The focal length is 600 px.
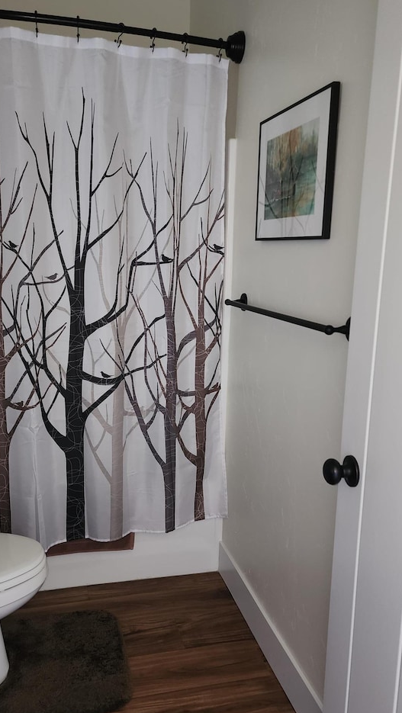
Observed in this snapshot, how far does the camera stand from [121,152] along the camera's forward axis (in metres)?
2.05

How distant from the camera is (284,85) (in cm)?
179

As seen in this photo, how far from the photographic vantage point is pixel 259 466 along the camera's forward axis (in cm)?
207

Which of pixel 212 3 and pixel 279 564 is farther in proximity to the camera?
pixel 212 3

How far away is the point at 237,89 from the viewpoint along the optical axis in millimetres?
2177

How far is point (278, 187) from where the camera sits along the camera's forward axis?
1.83 metres

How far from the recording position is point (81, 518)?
225 cm

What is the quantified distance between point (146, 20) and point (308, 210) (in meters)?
1.41

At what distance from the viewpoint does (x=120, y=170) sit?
2.06 m

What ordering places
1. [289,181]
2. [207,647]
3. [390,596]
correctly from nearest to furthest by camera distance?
1. [390,596]
2. [289,181]
3. [207,647]

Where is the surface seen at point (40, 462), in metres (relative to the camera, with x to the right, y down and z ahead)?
(-0.58, 0.39, 2.16)

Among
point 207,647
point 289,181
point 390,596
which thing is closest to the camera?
point 390,596

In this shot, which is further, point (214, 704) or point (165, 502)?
point (165, 502)

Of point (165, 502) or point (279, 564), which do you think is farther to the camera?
point (165, 502)

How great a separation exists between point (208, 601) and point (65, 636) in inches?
22.4

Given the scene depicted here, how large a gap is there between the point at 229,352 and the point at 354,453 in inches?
45.6

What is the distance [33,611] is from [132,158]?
1.71 meters

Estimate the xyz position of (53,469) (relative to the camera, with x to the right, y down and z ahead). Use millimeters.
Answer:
(-540, 414, 2186)

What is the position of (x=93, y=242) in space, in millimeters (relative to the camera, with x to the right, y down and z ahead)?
(-370, -392, 2070)

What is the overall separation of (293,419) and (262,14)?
1268mm

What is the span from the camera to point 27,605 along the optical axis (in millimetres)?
2294

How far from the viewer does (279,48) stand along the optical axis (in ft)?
5.95

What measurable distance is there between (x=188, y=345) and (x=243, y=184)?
0.62 m
